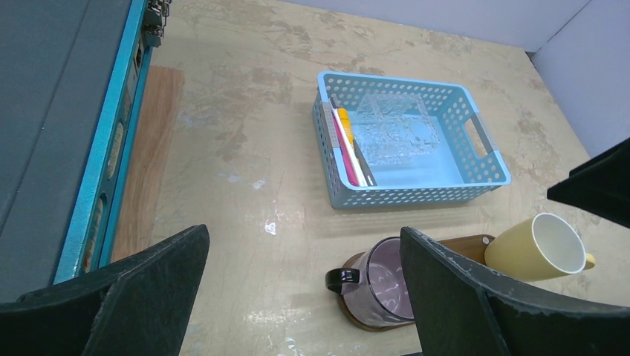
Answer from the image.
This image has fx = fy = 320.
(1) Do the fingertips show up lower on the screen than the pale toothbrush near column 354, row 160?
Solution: Yes.
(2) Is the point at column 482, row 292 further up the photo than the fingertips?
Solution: No.
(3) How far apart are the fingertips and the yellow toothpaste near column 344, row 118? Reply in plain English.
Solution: About 41.5 cm from the yellow toothpaste near column 344, row 118.
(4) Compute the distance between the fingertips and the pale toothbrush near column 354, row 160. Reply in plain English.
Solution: Roughly 36.8 cm.
